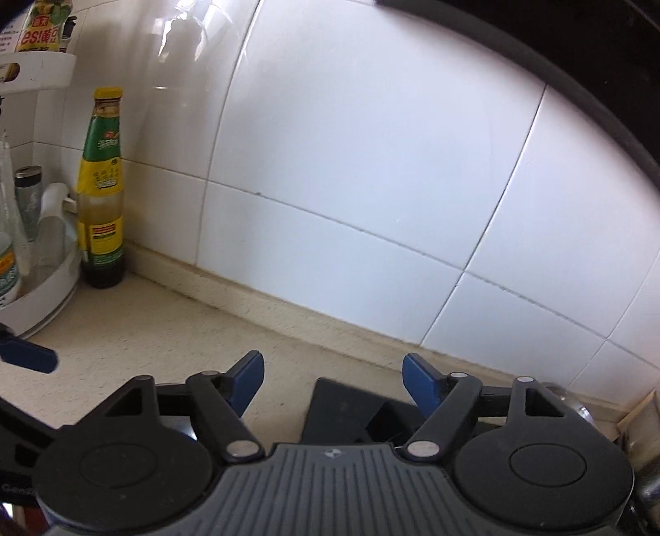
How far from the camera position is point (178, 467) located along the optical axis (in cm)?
4.7

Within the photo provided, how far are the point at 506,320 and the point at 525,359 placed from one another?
8.8 centimetres

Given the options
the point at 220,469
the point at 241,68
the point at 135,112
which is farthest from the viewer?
the point at 135,112

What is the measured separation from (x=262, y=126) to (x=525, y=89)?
0.295 m

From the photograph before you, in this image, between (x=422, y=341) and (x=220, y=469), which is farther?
(x=422, y=341)

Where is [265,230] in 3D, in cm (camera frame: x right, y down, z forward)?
(-7.9, -6.5, 35.6)

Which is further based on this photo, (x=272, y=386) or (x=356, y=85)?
(x=272, y=386)

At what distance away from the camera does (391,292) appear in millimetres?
373

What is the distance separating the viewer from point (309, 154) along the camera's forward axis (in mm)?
309

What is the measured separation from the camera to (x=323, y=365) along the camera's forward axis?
0.379 meters

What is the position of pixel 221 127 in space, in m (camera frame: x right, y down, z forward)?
(-0.126, -0.181, 0.301)

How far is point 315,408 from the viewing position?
0.311 m

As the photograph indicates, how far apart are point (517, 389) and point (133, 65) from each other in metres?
0.489

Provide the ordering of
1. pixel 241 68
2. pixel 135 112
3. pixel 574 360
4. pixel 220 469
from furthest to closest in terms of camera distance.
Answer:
pixel 574 360, pixel 135 112, pixel 241 68, pixel 220 469

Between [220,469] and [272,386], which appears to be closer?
[220,469]

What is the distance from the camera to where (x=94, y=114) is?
0.230m

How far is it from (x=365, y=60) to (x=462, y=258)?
0.248 metres

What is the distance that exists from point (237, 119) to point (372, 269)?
236 mm

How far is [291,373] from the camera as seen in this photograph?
352mm

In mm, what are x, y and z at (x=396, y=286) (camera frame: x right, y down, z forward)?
(78, 1, 368)

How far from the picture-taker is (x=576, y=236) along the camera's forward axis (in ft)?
0.978

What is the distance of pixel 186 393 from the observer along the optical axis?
0.257ft

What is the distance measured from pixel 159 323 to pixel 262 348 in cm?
13.8
